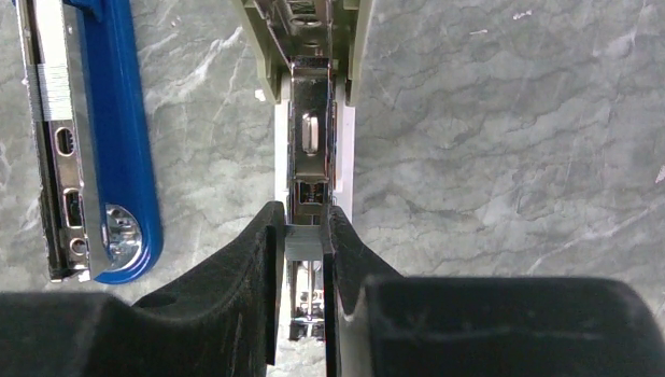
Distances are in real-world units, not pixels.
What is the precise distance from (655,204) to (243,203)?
0.165m

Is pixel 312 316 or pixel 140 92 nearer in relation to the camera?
pixel 312 316

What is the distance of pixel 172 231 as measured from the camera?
193 millimetres

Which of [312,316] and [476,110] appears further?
[476,110]

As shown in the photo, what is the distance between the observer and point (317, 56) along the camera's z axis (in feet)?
0.433

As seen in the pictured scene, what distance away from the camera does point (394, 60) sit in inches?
6.98

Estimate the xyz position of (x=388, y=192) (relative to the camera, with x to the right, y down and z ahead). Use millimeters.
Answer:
(23, 1, 188)

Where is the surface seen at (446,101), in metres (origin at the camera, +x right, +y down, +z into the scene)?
(0.044, -0.034, 0.181)

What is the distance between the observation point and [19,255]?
19.6 centimetres

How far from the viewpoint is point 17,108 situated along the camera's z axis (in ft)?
0.598

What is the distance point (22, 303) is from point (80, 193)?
13.9 centimetres

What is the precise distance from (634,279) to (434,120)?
10.6cm

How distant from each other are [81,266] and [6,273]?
0.210 ft

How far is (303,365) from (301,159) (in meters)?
0.102

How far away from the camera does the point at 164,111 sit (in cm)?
18.2

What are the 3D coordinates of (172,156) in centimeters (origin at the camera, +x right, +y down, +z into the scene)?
(-6.4, -1.3, 18.6)

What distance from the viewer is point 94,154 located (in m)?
0.164

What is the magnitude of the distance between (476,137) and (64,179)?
152mm

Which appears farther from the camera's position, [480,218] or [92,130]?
[480,218]

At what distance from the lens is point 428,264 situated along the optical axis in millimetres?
195

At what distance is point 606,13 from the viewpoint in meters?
0.173
